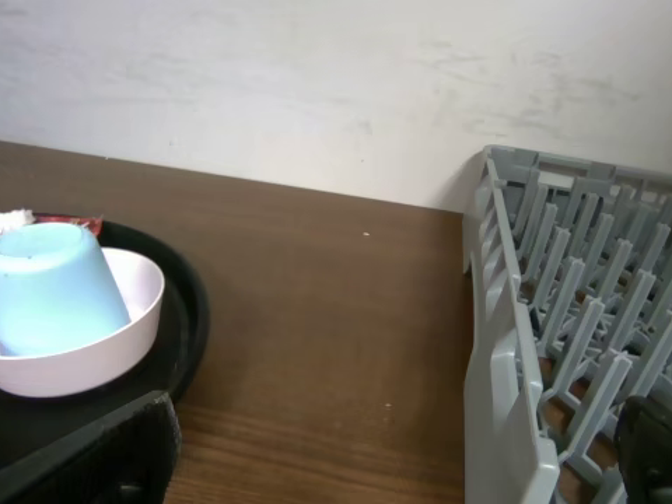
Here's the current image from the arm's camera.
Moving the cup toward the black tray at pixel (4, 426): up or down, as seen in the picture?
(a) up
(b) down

(b)

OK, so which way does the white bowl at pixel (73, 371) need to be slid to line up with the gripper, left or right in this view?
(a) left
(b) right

(b)

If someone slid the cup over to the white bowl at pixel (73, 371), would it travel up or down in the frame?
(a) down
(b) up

(a)

